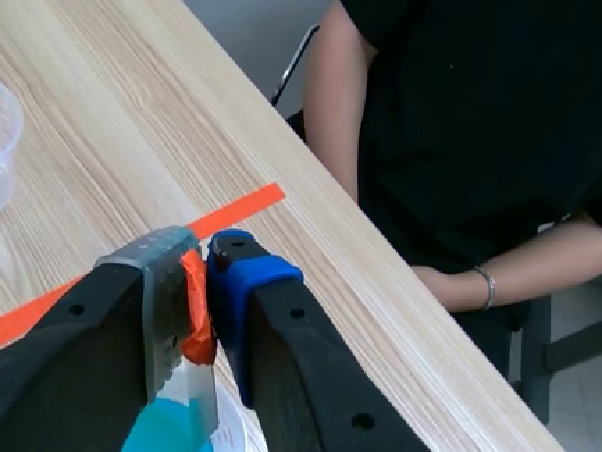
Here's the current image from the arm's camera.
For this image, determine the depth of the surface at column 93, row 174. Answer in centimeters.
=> 46.7
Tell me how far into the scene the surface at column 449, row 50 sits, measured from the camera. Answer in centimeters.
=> 63.2
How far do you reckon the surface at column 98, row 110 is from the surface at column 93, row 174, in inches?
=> 2.9
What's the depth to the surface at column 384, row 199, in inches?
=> 28.7
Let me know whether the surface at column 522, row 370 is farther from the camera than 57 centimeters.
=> Yes
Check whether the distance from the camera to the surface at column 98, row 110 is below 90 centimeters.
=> Yes
